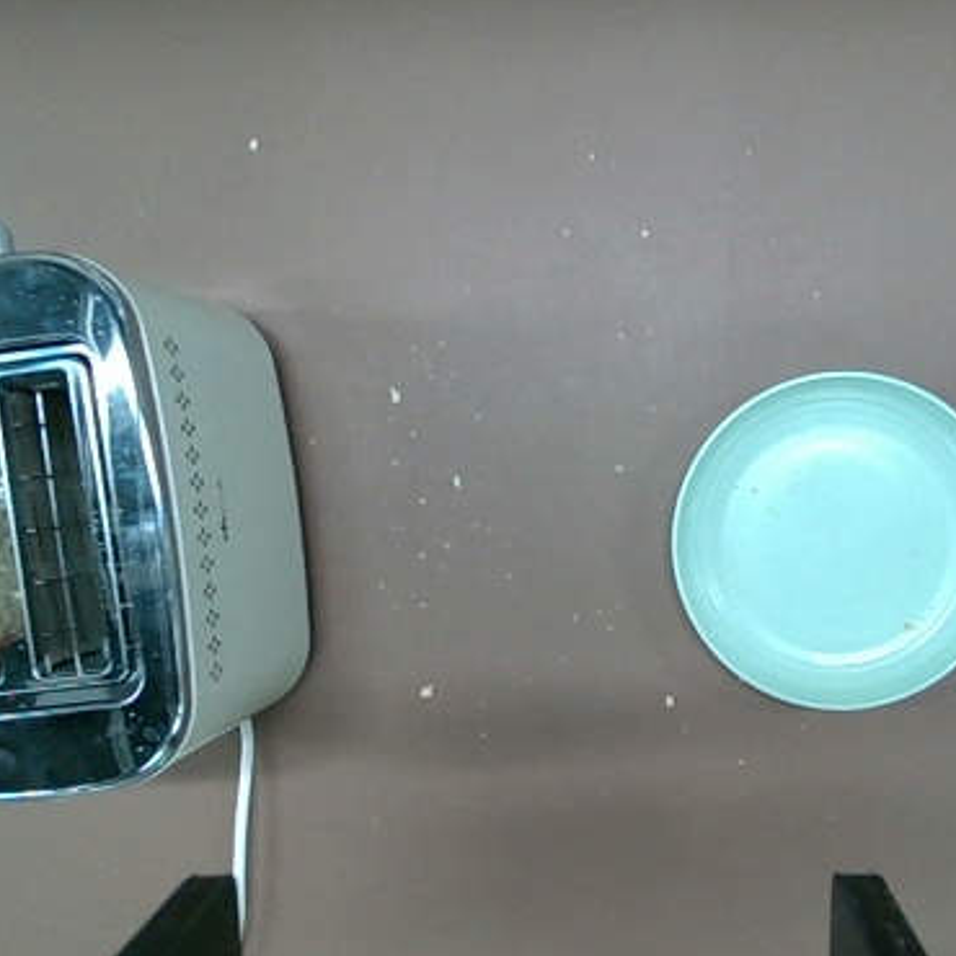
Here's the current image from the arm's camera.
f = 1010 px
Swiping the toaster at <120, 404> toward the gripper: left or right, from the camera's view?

Right

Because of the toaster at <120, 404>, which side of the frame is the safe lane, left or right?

Right

